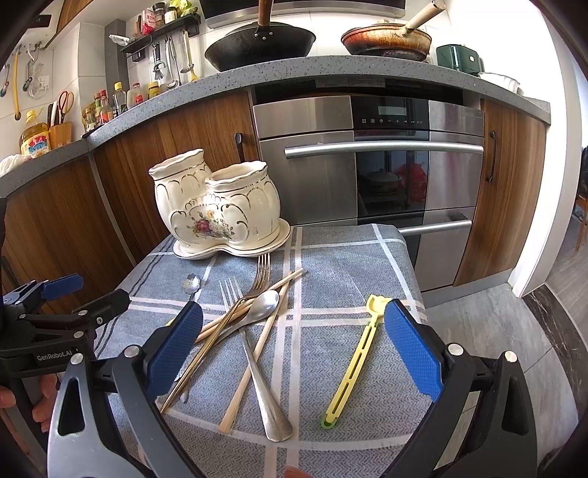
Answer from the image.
<question>Which lies at the greater depth: the point at column 341, row 266 or the point at column 379, row 140?</question>
<answer>The point at column 379, row 140</answer>
<question>Find the real distance, not the image one, between the point at column 212, row 420 and the point at column 379, row 140. No need to be exact. Don't use digits.</question>
<answer>Fifty-three centimetres</answer>
<question>Of the two, the point at column 350, row 269 and the point at column 212, row 420, which is closest to the camera?</question>
<answer>The point at column 212, row 420</answer>
<question>Looking at this photo, what's the depth of the point at column 393, row 88? No need to be exact. Don't use digits.</question>
<answer>Forty-five centimetres</answer>
<question>What's the distance from my viewpoint to the point at column 269, row 370? No need to be exact. Don't use digits.</question>
<answer>Seventeen centimetres</answer>
<question>I'd like to know the distance between the point at column 393, row 88 and the point at column 350, row 269. No need to be exact. Don't use digits.</question>
<answer>Fifty-one centimetres</answer>
<question>What is the depth value of the point at column 226, row 390? No need to be exact. Don't use digits.</question>
<answer>Fifteen centimetres</answer>
